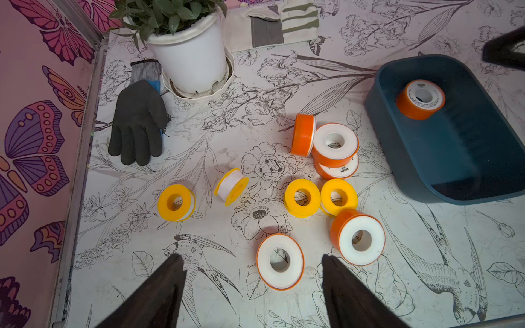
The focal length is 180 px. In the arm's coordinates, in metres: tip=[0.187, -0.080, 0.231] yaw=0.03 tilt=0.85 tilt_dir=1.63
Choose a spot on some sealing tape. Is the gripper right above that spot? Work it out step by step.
Sealing tape: at (361, 251)
Where the gripper would land: (258, 248)
Offset right in the image ≈ 0.152 m
Offset up in the image ≈ -0.004 m
Image right, in the arm's axes = (cos(yaw), sin(yaw)) = (cos(0.03), sin(0.03)) = (1.000, 0.030)
Image up, in the arm's axes = (-sin(yaw), cos(yaw)) = (-0.030, 1.000)
Move = offset right × image right + offset up × image up = 0.152 × (1.000, 0.030) + (-0.004) × (-0.030, 1.000) = (0.152, 0.001) m
Goal = tip + move = (0.187, -0.080) + (0.152, 0.001) = (0.339, -0.079) m
Distance to move = √(0.152² + 0.001²) = 0.152 m
Lined up (within 0.02 m)? 0.152 ≥ 0.02, so no
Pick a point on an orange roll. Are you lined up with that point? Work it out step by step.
Orange roll: at (305, 121)
Where the gripper would land: (258, 248)
Offset right in the image ≈ 0.083 m
Offset up in the image ≈ 0.188 m
Image right, in the arm's axes = (cos(yaw), sin(yaw)) = (cos(0.03), sin(0.03)) = (1.000, 0.030)
Image up, in the arm's axes = (-sin(yaw), cos(yaw)) = (-0.030, 1.000)
Move = offset right × image right + offset up × image up = 0.083 × (1.000, 0.030) + 0.188 × (-0.030, 1.000) = (0.077, 0.190) m
Goal = tip + move = (0.187, -0.080) + (0.077, 0.190) = (0.264, 0.110) m
Distance to move = √(0.077² + 0.190²) = 0.205 m
Lined up (within 0.02 m)? 0.205 ≥ 0.02, so no
